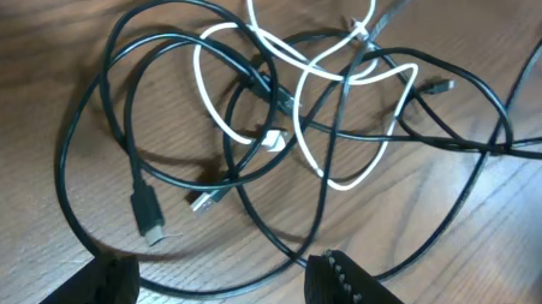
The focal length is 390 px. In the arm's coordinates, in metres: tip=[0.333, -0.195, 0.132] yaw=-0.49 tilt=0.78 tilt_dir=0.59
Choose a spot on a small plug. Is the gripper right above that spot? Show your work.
Small plug: at (150, 220)
Going straight down, the gripper lands at: (117, 241)
Gap right in the picture ≈ 0.018 m
Gap up in the picture ≈ 0.012 m
Picture right, in the arm's axes = (cos(yaw), sin(yaw)) = (cos(-0.49), sin(-0.49)) = (0.882, -0.471)
Picture up, in the arm's axes = (-sin(yaw), cos(yaw)) = (0.471, 0.882)
Move = gap right × picture right + gap up × picture up = 0.018 × (0.882, -0.471) + 0.012 × (0.471, 0.882) = (0.022, 0.002) m
Target = tip + move = (0.333, -0.195) + (0.022, 0.002) = (0.355, -0.193) m
Length of the move = √(0.022² + 0.002²) = 0.022 m
Lined up (within 0.02 m)? 0.022 ≥ 0.02, so no
